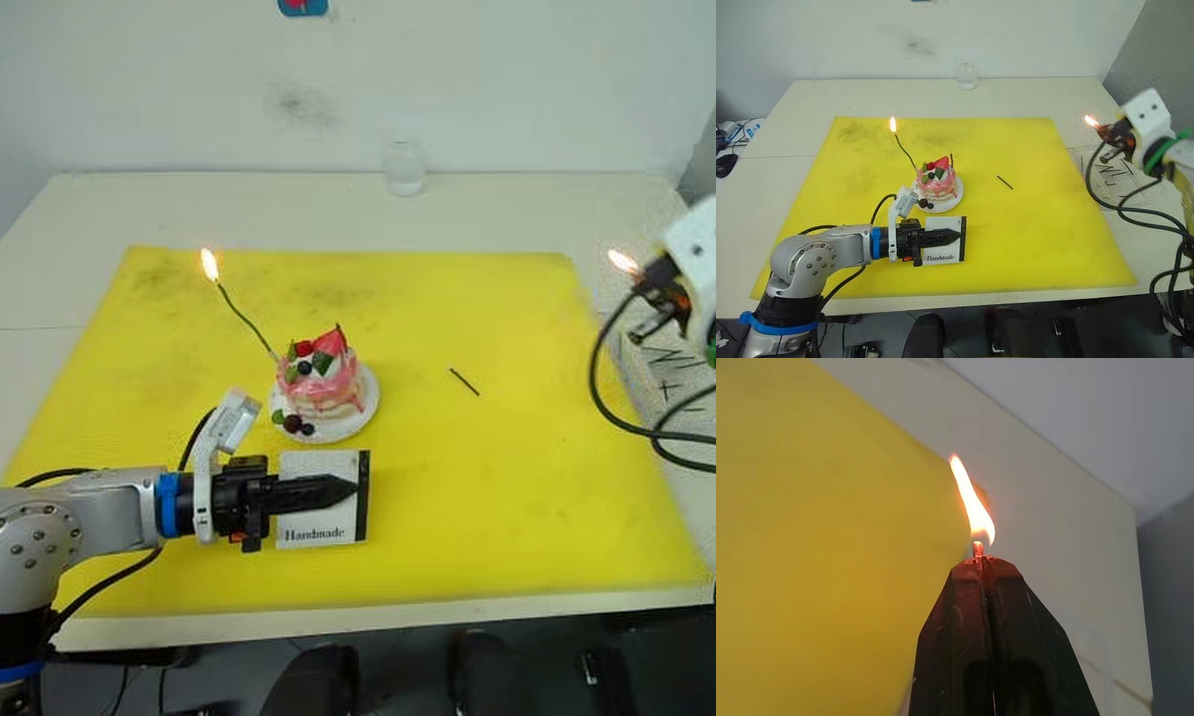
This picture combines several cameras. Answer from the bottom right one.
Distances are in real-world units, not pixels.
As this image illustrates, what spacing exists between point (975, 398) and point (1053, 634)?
0.577 m

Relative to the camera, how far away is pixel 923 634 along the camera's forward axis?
65 millimetres

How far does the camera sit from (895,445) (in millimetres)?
361

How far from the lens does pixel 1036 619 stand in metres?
0.067

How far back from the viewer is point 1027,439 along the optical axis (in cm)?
58.3

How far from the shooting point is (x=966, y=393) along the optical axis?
560 millimetres

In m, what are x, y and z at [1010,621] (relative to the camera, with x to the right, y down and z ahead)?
(0.012, 0.019, 0.065)

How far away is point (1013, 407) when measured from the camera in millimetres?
591

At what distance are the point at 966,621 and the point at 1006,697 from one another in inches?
0.68

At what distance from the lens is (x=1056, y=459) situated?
0.598m

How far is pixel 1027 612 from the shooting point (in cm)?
6.8

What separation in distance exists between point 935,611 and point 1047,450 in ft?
1.956

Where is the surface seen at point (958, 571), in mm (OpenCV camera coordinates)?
(1, 9, 81)

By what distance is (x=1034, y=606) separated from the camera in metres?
0.071

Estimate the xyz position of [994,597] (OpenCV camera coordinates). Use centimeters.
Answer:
(1.0, 1.5, 7.3)

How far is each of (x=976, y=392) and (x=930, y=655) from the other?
23.94 inches

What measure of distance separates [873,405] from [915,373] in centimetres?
15.4
